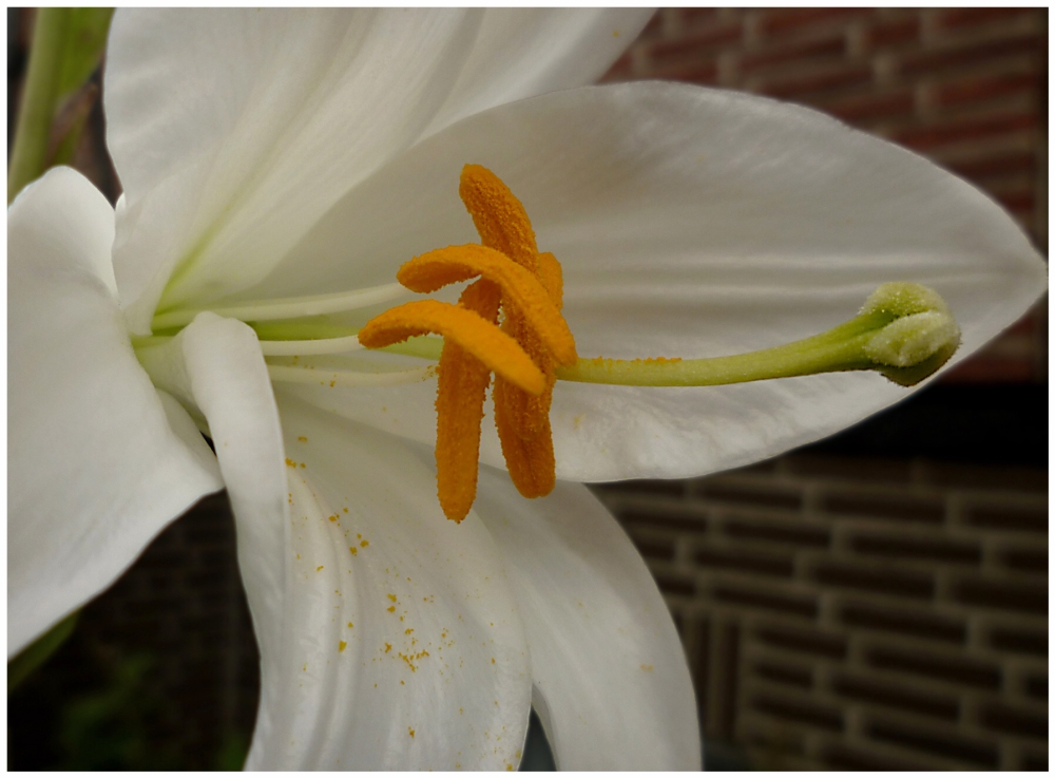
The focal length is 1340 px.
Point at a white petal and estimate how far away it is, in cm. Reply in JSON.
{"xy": [692, 258], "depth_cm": 16.0}
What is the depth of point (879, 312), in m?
0.136
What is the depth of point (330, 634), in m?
0.135
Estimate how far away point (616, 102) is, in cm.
15.0
